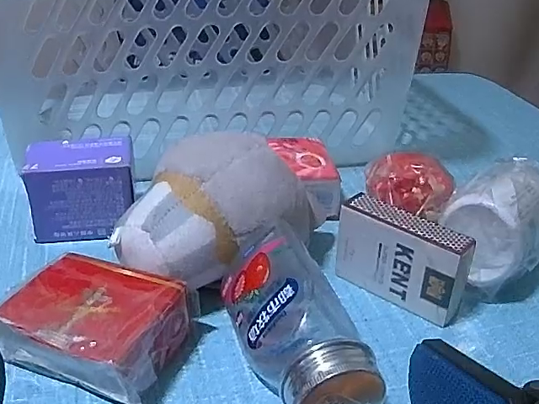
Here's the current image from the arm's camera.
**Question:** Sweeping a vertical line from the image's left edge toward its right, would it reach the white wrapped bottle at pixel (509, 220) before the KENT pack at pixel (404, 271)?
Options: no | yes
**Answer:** no

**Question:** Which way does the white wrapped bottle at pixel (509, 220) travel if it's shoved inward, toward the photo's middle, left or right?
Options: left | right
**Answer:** left

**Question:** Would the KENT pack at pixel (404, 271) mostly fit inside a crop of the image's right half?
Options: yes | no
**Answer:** yes

